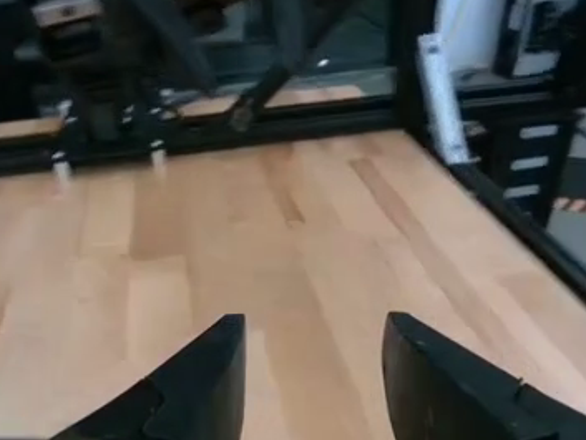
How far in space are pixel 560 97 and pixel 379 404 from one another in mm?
549

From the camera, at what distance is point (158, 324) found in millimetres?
385

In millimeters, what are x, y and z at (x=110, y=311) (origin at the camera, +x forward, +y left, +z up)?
(399, 139, -69)

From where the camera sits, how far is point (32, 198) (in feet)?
1.81

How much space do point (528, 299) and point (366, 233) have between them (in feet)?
0.47

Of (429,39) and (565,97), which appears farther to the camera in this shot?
(565,97)

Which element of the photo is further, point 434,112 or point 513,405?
point 434,112

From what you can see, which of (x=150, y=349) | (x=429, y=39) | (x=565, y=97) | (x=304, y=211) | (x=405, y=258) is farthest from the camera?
(x=565, y=97)

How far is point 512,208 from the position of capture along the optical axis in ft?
1.67

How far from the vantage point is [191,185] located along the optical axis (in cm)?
56.8

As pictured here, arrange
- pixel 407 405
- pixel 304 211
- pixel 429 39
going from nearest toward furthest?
pixel 407 405 → pixel 304 211 → pixel 429 39

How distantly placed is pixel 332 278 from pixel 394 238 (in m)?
0.08

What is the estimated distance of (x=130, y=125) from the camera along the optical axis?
2.026 ft

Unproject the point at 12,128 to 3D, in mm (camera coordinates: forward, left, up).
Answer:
(686, 365, 118)

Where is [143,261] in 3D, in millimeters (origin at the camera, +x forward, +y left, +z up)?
(453, 128, -36)

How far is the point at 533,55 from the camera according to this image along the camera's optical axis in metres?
3.39

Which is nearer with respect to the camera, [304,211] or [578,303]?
[578,303]

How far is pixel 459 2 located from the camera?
3.29 metres

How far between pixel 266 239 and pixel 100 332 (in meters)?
0.16

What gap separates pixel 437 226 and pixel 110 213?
0.31 meters

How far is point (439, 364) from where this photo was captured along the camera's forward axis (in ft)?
0.26

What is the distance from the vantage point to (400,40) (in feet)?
2.08

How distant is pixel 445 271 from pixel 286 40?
0.820 ft
